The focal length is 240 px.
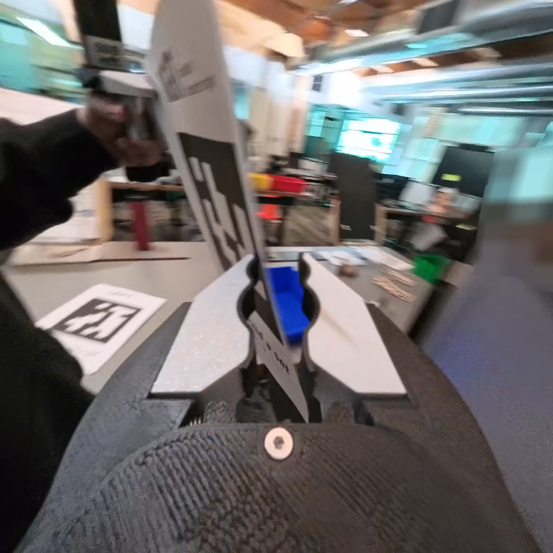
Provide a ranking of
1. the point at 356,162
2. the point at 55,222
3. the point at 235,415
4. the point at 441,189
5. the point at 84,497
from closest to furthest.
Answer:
the point at 84,497, the point at 55,222, the point at 235,415, the point at 356,162, the point at 441,189

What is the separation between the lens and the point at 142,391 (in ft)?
0.207

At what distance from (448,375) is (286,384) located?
17.6 centimetres

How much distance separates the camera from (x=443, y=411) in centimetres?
5.9

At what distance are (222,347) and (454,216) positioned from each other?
15.770ft

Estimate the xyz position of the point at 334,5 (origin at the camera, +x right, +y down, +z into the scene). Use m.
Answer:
(0.937, -4.356, 3.855)

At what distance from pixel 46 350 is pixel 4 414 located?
0.077m

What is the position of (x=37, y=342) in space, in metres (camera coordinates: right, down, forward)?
(-0.263, 0.073, 0.266)

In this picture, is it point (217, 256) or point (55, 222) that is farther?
point (55, 222)

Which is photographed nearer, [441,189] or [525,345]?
[525,345]

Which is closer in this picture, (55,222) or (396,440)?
(396,440)

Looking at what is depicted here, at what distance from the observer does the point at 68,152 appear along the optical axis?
0.305 metres

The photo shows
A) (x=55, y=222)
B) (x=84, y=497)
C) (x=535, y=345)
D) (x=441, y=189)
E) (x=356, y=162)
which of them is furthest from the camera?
(x=441, y=189)

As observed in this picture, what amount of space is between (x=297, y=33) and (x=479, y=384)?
683.2 cm

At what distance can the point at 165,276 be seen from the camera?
88.3 centimetres

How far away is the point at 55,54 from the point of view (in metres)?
4.359

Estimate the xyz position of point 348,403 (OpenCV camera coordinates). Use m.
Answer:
(0.019, 0.034, 0.064)

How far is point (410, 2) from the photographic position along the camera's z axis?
3.419 m

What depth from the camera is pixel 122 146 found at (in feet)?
0.968

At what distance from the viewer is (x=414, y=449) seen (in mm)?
49

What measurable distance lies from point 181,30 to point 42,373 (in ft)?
1.091

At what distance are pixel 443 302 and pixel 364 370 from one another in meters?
0.262

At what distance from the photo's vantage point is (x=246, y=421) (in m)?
0.765
